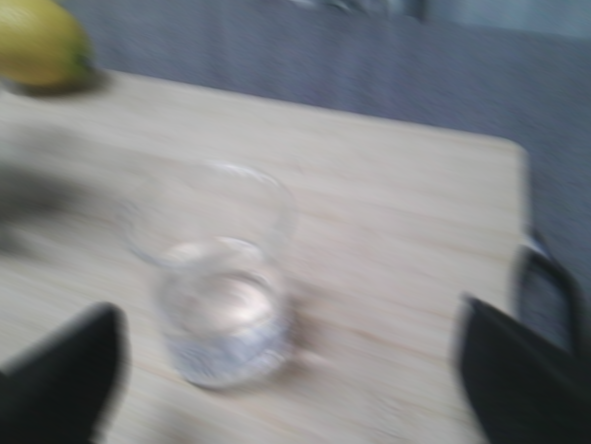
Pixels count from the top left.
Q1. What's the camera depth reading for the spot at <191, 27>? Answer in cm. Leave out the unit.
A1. 51.9

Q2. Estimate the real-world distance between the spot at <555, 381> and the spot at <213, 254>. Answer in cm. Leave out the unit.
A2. 10.9

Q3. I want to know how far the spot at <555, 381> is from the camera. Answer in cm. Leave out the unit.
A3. 8.0

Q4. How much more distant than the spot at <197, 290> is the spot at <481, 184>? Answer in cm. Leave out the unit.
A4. 10.3

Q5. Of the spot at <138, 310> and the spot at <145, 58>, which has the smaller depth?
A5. spot at <138, 310>

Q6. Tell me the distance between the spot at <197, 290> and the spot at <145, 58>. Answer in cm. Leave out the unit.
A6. 36.1

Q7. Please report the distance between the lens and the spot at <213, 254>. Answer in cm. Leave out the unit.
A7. 15.8

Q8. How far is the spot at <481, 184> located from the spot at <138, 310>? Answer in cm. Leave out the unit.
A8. 17.9

